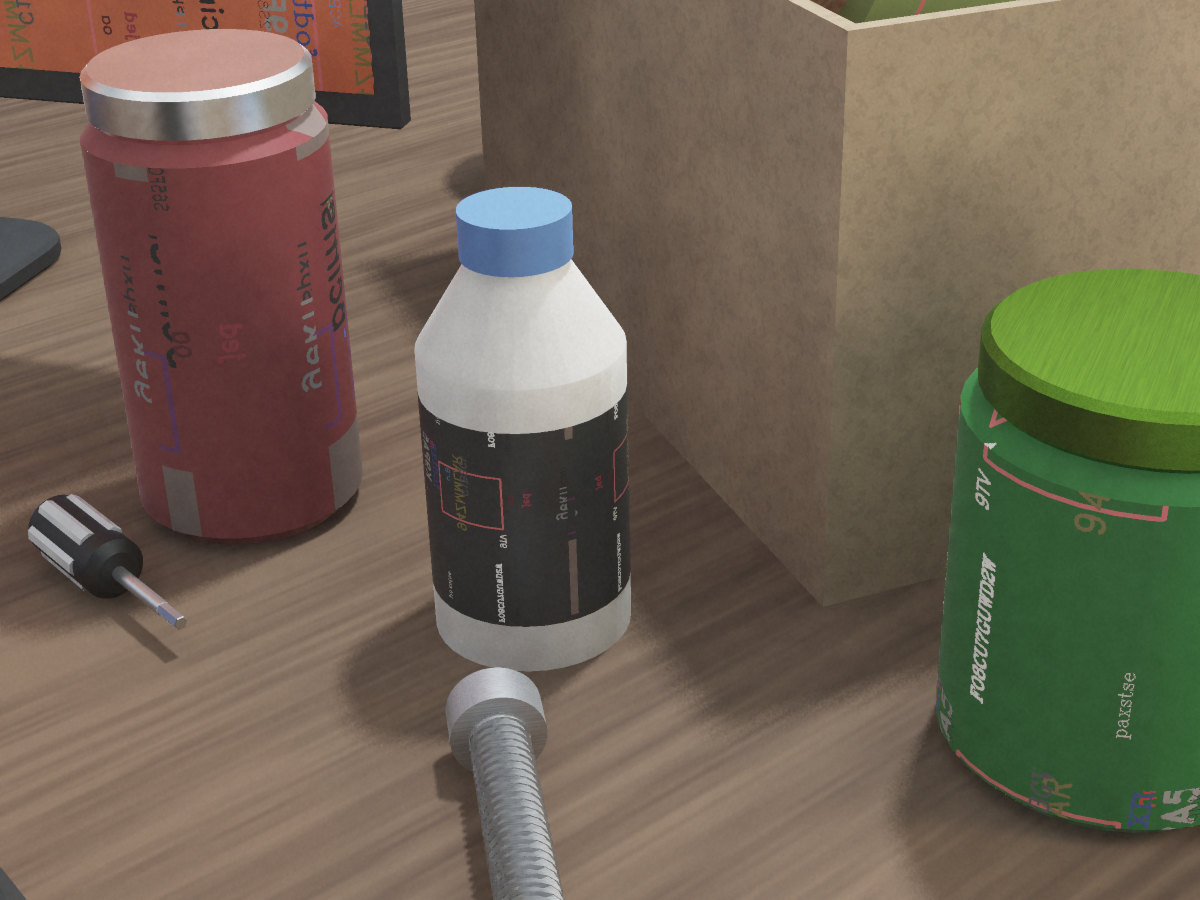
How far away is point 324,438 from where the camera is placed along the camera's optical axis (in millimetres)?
557

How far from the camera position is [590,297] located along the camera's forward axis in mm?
476

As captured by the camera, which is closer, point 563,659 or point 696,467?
point 563,659

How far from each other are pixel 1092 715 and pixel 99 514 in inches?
11.68

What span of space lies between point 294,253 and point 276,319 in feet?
0.066

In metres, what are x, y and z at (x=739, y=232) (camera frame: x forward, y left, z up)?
(0.530, -0.041, 0.064)

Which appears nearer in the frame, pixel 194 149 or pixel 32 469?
pixel 194 149

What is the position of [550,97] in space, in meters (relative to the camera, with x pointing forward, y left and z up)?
(0.660, 0.018, 0.128)

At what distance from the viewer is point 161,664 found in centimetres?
51.1

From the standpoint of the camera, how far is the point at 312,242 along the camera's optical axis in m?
0.530

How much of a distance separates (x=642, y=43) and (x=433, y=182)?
0.945ft

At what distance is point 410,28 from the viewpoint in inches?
42.09

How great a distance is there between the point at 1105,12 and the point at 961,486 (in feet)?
0.450

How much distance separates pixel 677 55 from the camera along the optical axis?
0.546 m

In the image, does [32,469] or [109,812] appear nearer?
[109,812]

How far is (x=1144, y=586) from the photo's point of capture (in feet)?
1.310

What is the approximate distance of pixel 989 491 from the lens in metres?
0.417
